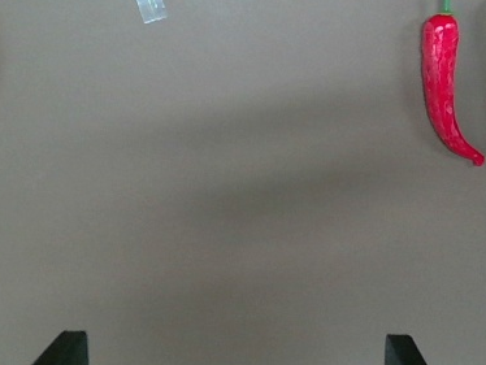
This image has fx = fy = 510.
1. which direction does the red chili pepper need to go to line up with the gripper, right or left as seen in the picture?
left
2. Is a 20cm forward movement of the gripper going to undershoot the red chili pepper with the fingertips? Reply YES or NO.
YES
